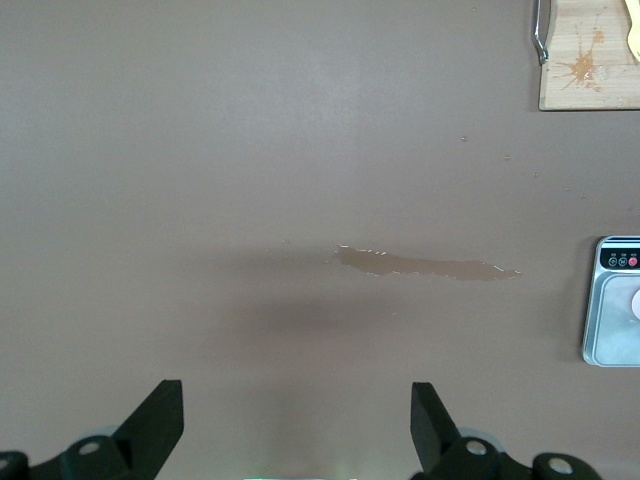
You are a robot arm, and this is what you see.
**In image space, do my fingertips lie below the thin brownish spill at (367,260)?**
yes

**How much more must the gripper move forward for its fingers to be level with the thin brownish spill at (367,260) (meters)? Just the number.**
0.419

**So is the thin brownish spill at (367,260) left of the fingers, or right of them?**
right

